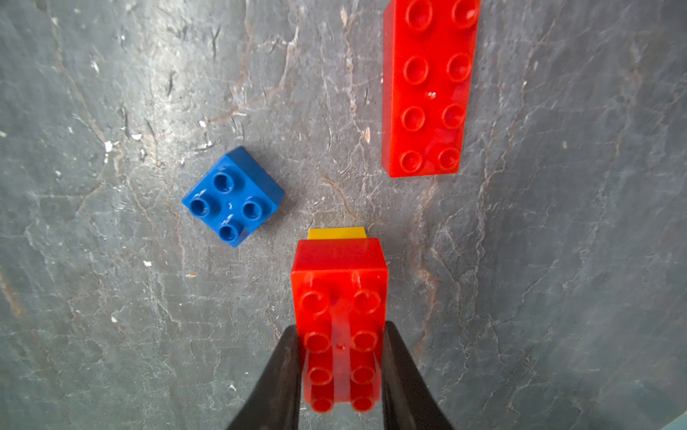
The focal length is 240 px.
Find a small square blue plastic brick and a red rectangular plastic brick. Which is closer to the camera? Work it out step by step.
Small square blue plastic brick: pixel (237, 196), depth ≈ 11.0 cm
Red rectangular plastic brick: pixel (340, 273), depth ≈ 7.9 cm
Depths: 7.9 < 11.0
Closer: red rectangular plastic brick
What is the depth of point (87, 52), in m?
0.10
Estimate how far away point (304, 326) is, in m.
0.08
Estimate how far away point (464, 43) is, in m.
0.09
